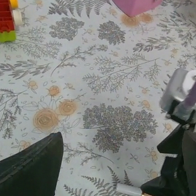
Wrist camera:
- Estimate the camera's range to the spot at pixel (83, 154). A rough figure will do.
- Maybe 42 cm.
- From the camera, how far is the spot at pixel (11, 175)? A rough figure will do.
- About 9 cm.
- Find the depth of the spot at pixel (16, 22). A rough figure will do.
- Maybe 47 cm.
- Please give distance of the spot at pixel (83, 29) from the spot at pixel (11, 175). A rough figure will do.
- Roughly 48 cm in a straight line.
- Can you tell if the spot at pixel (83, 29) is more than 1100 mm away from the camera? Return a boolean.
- false
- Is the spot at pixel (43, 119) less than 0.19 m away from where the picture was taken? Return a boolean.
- false
